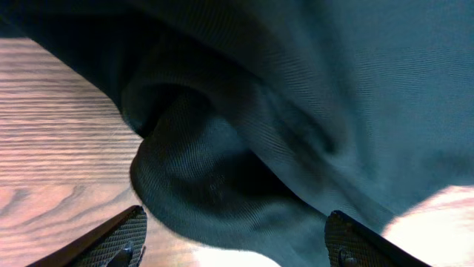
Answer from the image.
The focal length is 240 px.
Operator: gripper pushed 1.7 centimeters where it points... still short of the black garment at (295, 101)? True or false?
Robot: true
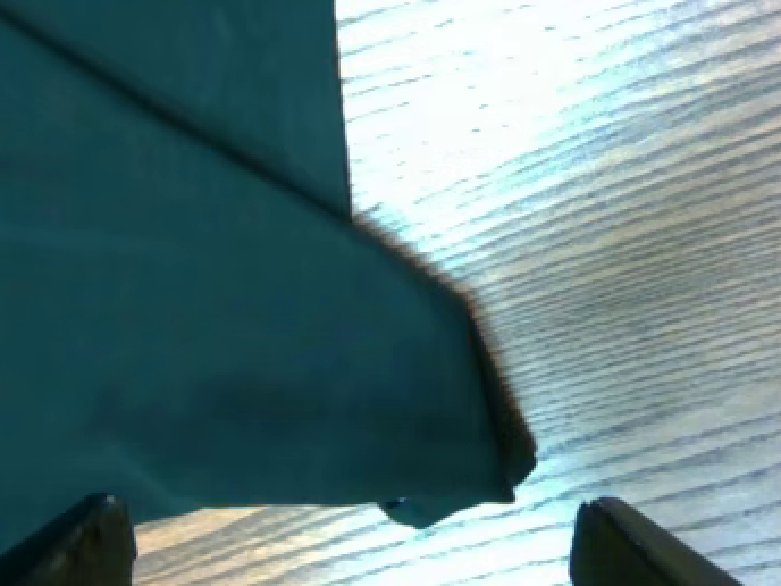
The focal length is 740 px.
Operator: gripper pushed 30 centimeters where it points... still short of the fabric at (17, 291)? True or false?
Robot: false
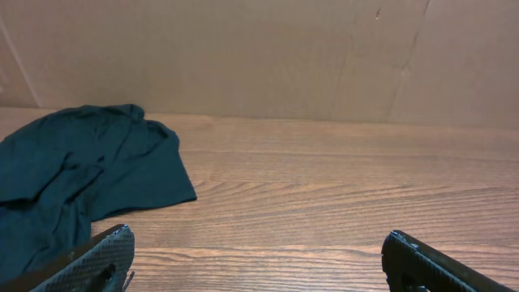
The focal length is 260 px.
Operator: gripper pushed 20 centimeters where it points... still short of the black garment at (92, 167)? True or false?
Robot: true
